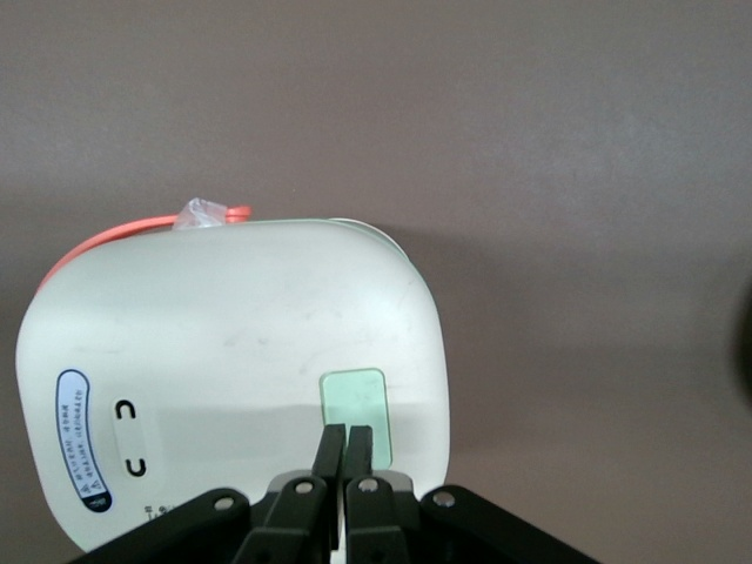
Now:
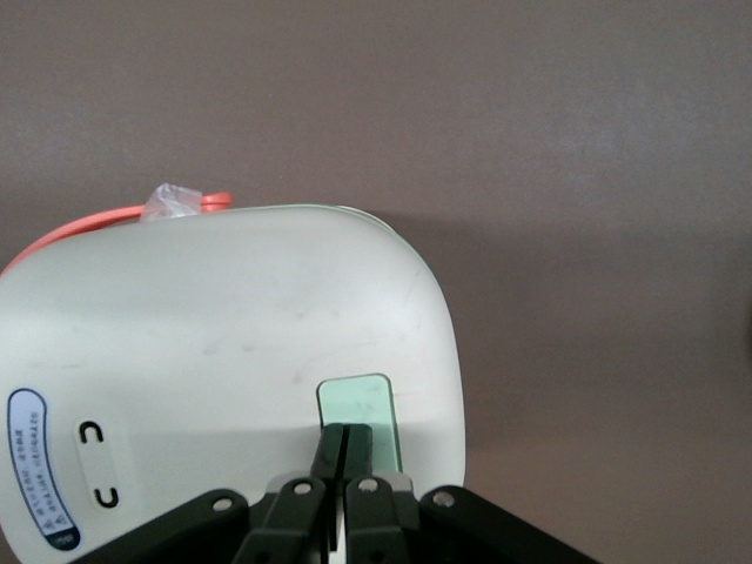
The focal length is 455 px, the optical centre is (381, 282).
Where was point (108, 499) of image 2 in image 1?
[137, 469]
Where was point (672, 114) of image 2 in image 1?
[658, 142]
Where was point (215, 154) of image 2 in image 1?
[235, 168]
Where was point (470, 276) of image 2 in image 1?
[467, 287]
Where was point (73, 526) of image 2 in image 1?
[106, 491]
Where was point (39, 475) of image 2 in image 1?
[80, 445]
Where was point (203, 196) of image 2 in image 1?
[228, 209]
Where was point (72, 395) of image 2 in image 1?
[111, 377]
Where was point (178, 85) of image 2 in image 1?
[203, 104]
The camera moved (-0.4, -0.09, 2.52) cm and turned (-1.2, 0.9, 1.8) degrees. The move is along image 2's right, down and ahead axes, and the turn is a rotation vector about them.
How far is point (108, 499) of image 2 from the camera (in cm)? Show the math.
Same point in image 1: (137, 469)
Lens distortion: small
Without the rotation = (137, 469) rotated by (1.2, -0.9, -1.8) degrees = (136, 467)
Disparity in y = 467 - 499 = -32 px
Pixels from centre = 467 - 282 = 185 px
Depth = (focal length * move down - pixels from centre * move ahead) / disparity = (455 * (-0.09) - 185 * 2.52) / (-32) = (-40.95 - 466.2) / (-32) = -507.15 / (-32) = 15.8 cm
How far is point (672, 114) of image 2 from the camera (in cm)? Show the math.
Same point in image 1: (658, 142)
Lens distortion: small
Without the rotation = (658, 142) rotated by (1.2, -0.9, -1.8) degrees = (645, 124)
Disparity in x = 645 - 672 = -27 px
Pixels from centre = 645 - 381 = 264 px
Depth = (focal length * move right - pixels from centre * move ahead) / disparity = (455 * (-0.4) - 264 * 2.52) / (-27) = (-182 - 665.28) / (-27) = -847.28 / (-27) = 31.4 cm
